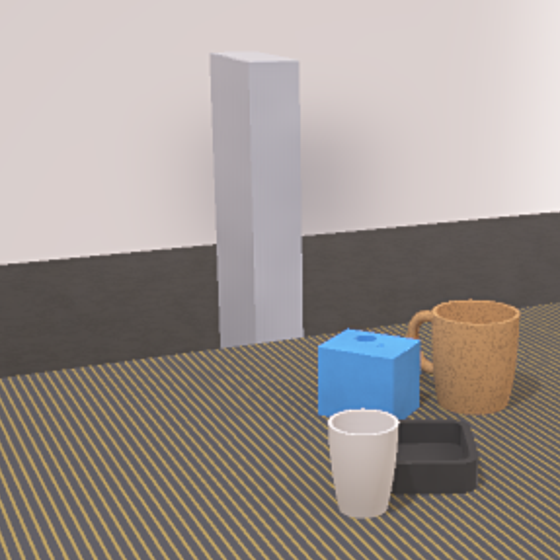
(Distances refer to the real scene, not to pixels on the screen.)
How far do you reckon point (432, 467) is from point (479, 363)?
about 16.0 cm
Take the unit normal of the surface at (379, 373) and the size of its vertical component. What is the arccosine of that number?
about 90 deg
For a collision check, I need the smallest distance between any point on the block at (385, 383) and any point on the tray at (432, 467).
about 4.0 cm
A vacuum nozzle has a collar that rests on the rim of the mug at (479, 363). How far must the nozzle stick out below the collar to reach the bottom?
about 8.0 cm
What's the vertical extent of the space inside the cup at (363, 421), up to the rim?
about 6.3 cm
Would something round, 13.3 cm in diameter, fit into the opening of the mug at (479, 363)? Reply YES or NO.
NO
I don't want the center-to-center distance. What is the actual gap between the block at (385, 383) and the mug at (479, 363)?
about 1.2 cm
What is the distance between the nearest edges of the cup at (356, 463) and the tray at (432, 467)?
about 0.8 cm
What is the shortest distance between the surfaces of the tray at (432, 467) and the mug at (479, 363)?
about 6.9 cm
